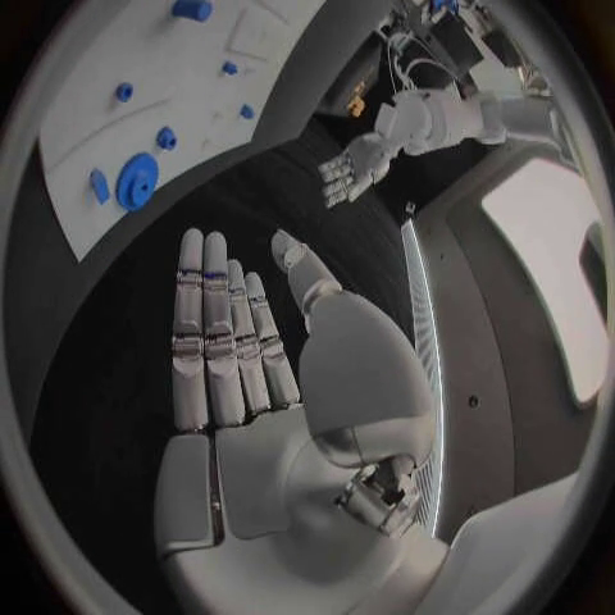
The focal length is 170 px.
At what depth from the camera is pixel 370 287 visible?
125.5cm

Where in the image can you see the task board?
[194, 77]

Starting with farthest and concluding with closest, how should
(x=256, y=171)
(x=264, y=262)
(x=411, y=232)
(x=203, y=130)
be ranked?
(x=411, y=232) > (x=256, y=171) > (x=264, y=262) > (x=203, y=130)

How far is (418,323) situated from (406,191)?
6.915 feet

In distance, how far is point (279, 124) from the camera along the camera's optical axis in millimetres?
401

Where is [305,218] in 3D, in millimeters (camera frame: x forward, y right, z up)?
(1080, 23, 469)

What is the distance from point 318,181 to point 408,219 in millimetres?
2280

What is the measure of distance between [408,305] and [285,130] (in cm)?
174.4

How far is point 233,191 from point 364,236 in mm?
1225

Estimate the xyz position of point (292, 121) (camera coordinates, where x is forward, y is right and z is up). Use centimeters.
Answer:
(45.0, -3.1, 49.9)

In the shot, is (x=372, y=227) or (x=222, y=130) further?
(x=372, y=227)

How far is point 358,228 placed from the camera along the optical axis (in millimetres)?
1517

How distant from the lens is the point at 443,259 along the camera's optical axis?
1.65 metres

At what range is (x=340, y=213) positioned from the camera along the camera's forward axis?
1.41 m

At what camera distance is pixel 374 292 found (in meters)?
1.26

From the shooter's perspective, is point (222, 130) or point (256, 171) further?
point (256, 171)

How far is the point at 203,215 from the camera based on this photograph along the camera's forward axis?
0.64 metres

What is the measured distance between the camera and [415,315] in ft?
5.38
